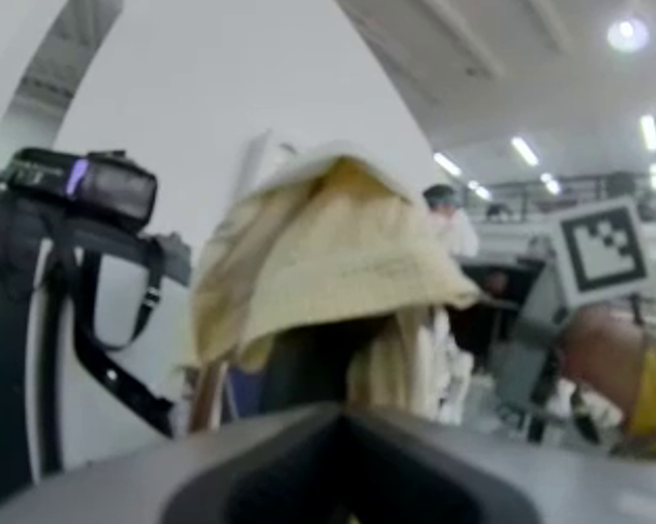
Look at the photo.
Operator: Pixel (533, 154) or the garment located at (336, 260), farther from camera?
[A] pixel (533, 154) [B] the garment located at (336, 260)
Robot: A
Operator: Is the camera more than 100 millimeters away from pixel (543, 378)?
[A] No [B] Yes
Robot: B
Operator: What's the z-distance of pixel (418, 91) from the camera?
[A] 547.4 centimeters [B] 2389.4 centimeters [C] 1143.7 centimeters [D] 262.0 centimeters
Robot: A
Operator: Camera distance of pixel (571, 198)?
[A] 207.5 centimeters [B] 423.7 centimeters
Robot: B
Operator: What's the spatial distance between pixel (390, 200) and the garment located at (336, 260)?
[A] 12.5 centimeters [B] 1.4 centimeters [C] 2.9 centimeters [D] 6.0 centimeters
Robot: D
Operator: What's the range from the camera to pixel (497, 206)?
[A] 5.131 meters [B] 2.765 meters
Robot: A
